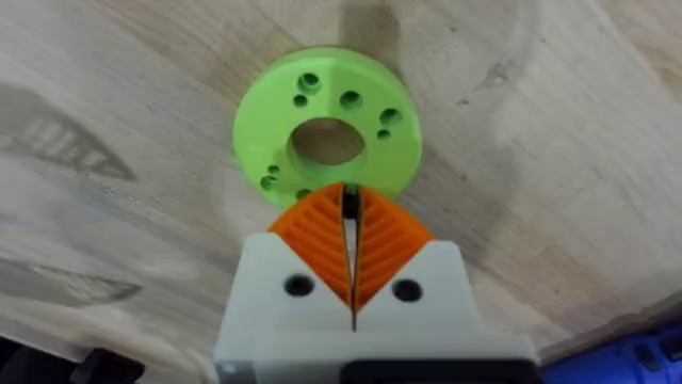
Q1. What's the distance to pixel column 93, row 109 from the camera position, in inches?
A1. 7.7 inches

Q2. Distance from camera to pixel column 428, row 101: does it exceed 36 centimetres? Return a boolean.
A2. false

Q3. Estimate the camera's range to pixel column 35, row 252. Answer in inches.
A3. 10.2 inches

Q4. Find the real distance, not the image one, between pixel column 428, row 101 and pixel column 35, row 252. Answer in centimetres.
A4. 27.1 centimetres

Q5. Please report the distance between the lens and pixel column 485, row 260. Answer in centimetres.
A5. 25.6 centimetres

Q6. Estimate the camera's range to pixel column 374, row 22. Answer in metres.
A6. 0.169 metres

